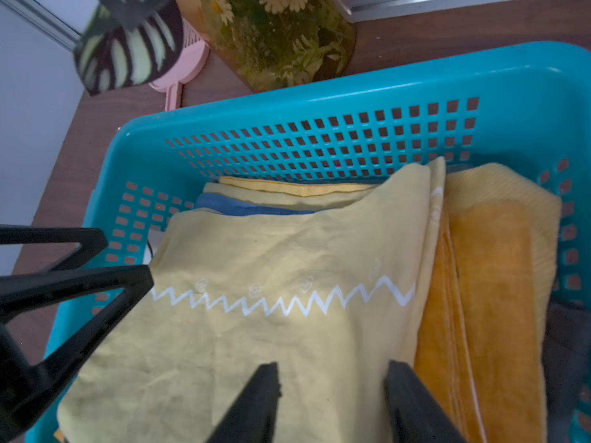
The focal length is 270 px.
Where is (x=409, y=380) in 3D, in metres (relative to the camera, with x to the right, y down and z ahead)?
(0.035, 0.045, 0.077)

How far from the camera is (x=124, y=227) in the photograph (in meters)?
0.248

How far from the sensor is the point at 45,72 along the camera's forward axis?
1.733 ft

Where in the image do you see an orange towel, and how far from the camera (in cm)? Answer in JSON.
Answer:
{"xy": [492, 298], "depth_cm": 12.1}

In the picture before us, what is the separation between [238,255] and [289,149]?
87 millimetres

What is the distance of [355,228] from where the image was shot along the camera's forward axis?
162 millimetres

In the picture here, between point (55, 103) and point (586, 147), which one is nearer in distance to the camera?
point (586, 147)

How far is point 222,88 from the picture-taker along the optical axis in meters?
0.382

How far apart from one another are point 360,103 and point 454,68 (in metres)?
0.050

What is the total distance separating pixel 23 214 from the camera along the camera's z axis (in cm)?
52.9

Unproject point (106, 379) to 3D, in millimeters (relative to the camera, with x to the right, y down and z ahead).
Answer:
(-133, 104, 195)

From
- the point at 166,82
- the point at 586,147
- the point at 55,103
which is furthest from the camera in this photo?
the point at 55,103

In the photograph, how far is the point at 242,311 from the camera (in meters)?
0.187

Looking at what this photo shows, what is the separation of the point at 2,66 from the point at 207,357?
62.2cm

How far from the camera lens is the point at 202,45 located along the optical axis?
416 millimetres

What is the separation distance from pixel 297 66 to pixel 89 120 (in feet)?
1.551

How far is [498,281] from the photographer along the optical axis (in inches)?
4.78

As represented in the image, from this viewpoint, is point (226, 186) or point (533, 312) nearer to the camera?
point (533, 312)

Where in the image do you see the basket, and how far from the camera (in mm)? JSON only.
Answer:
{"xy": [340, 93], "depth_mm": 157}
